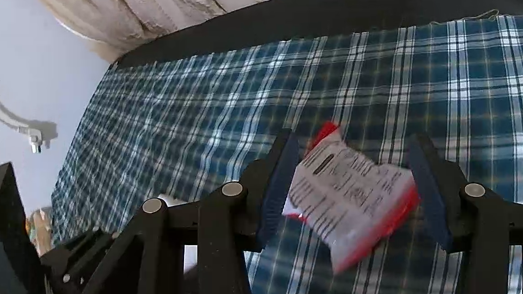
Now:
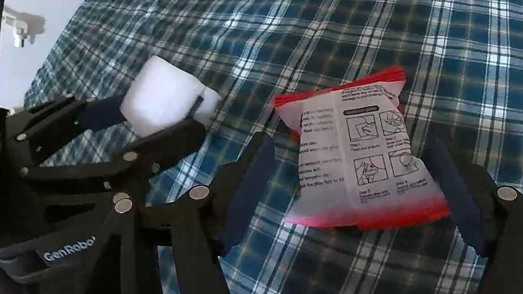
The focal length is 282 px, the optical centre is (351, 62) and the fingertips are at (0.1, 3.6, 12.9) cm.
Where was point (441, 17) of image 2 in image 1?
[398, 115]
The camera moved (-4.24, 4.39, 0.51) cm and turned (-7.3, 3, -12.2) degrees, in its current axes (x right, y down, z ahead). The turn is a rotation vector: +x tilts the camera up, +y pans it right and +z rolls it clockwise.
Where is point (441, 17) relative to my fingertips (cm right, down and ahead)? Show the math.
Same point in image 1: (398, 115)
Lens distortion: small
Corrected for the turn = (398, 115) rotated by (7.3, -3, 12.2) degrees = (374, 85)
Parallax in y = 85 - 17 = 68 px
Pixels from centre = 85 - 62 = 23 px
Depth = (focal length × move down - pixels from centre × move ahead) / parallax = (282 × 4.39 - 23 × 0.51) / 68 = (1237.98 - 11.73) / 68 = 1226.25 / 68 = 18.0 cm
Right of the camera ≈ 6.1 cm
Down from the camera ≈ -3.0 cm
Offset = (right, down, depth) - fingertips = (6.1, -3.0, 18.0) - (0.1, 3.6, 12.9) = (6.0, -6.6, 5.1) cm
Is that point where the fingertips would close? no
